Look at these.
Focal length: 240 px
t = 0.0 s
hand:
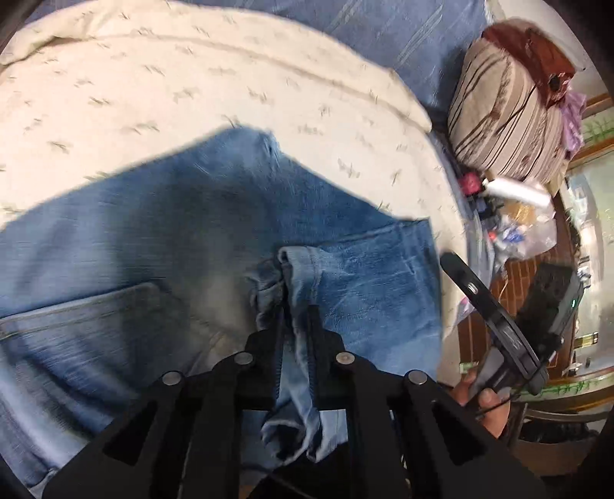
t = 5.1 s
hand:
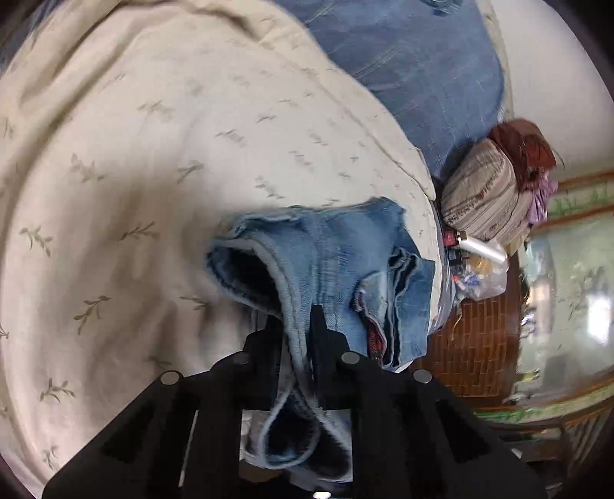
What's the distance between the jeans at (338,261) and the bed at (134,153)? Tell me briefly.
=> Estimated: 14.9 cm.
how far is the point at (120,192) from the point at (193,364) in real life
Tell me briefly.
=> They're about 9.8 cm apart.
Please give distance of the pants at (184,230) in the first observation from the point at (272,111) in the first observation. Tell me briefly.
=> Estimated: 15.3 cm.
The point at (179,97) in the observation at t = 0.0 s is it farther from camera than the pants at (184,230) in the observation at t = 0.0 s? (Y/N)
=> Y
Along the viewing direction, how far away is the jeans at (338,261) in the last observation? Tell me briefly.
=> That's 16.4 cm.
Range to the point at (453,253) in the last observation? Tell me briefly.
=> That's 70.7 cm.
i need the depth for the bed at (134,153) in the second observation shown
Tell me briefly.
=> 10.0 cm or so.
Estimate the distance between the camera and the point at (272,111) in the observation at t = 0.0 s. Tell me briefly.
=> Depth: 20.1 cm.
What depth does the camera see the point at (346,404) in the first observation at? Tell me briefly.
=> Maybe 6.7 cm.
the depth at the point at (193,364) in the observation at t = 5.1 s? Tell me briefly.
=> 10.6 cm, roughly.
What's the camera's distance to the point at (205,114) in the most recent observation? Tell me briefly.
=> I'd say 13.6 cm.
